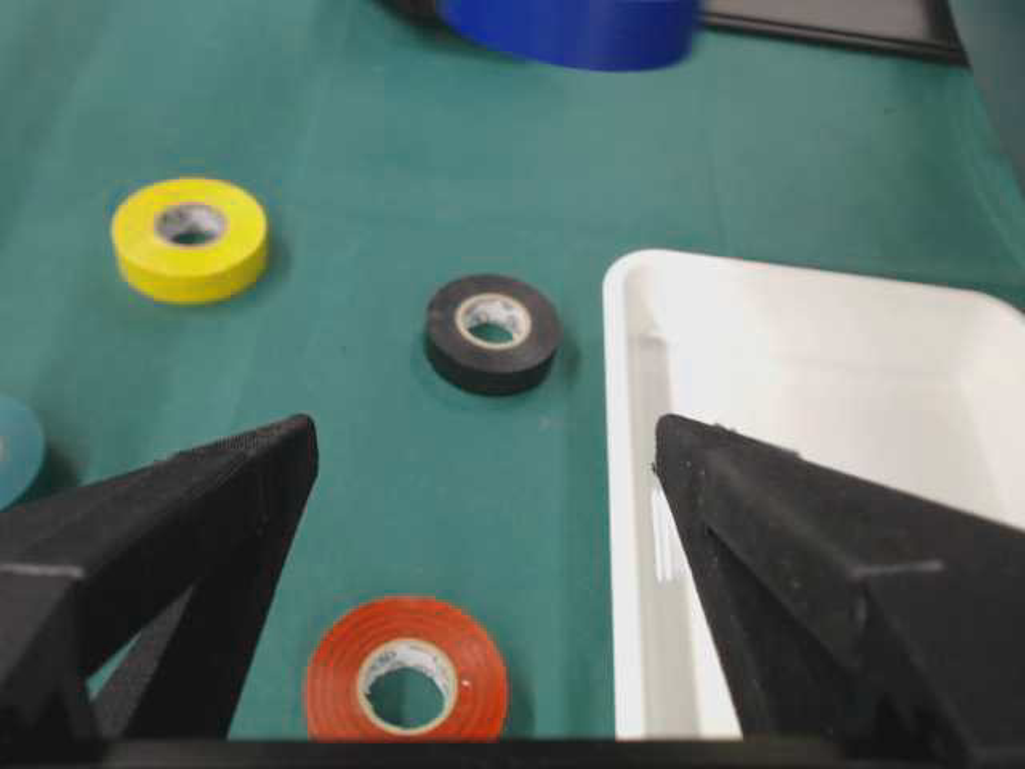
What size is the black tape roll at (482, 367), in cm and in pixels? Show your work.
Physical size ≈ 6.4 cm
Edge pixels: (426, 334), (561, 334)
Size in pixels = 561 - 426 = 135 px
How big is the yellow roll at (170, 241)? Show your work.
Physical size ≈ 7.1 cm
Edge pixels: (114, 241), (266, 241)
Size in pixels = 266 - 114 = 152 px
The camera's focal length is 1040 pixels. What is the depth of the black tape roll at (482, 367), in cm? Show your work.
Distance = focal length · physical size / size in pixels = 1040 · 6.4 / 135 = 49.3 cm
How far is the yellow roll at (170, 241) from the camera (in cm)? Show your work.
Distance = focal length · physical size / size in pixels = 1040 · 7.1 / 152 = 48.6 cm
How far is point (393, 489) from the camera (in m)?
0.443
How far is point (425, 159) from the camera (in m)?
0.598
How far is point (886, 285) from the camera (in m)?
0.514
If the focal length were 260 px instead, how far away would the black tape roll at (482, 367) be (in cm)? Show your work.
Distance = focal length · physical size / size in pixels = 260 · 6.4 / 135 = 12.3 cm
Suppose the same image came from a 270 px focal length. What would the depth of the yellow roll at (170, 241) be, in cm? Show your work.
Distance = focal length · physical size / size in pixels = 270 · 7.1 / 152 = 12.6 cm
